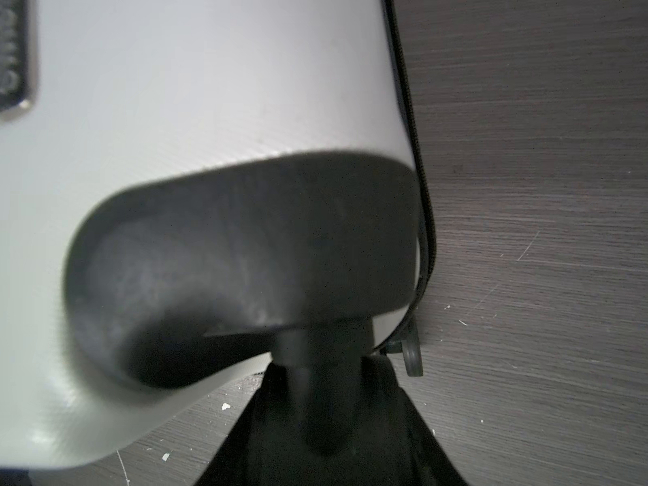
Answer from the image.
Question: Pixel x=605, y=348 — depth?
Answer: Close to 20.9 cm.

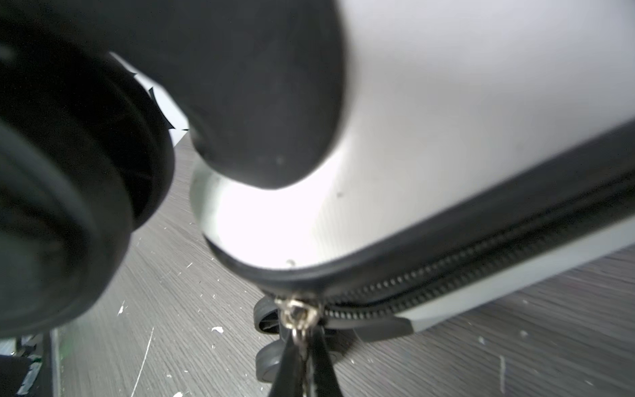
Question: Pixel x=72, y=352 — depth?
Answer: Close to 30.7 cm.

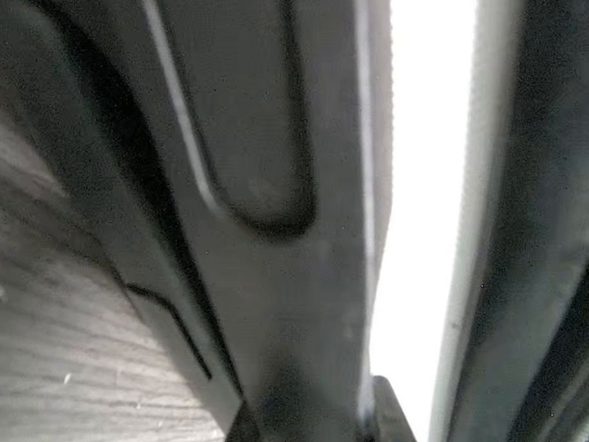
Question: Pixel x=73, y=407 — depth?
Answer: Close to 11.5 cm.

